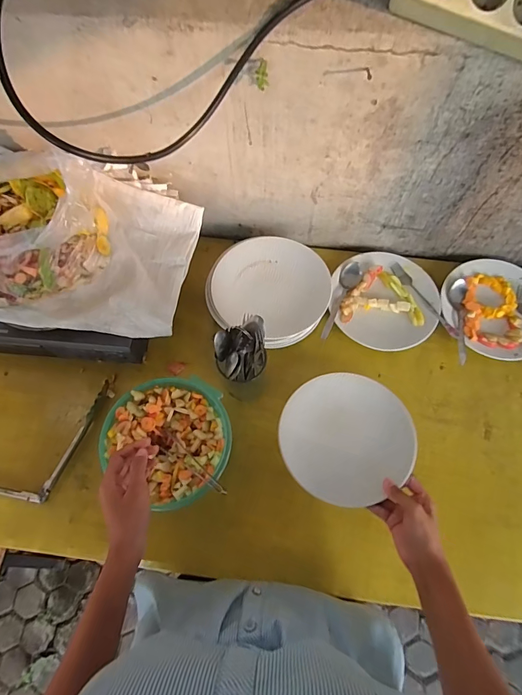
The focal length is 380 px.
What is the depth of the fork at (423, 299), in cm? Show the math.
Opposite edges: (392, 264), (454, 337)
True size across the line of sight ≈ 17.7 cm
Size in the image = √((454 − 392)² + (337 − 264)²) = 96 px
Distance = focal length × true size ÷ size in the image = 380 × 17.7 ÷ 96 = 70.1 cm
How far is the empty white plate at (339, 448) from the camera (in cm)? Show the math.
Opposite edges: (278, 440), (417, 440)
True size across the line of sight ≈ 21.1 cm
Size in the image = 417 − 278 = 139 px
Distance = focal length × true size ÷ size in the image = 380 × 21.1 ÷ 139 = 57.7 cm
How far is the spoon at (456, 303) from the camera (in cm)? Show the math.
Opposite edges: (459, 277), (459, 363)
True size across the line of sight ≈ 15.4 cm
Size in the image = 363 − 277 = 86 px
Distance = focal length × true size ÷ size in the image = 380 × 15.4 ÷ 86 = 68.0 cm
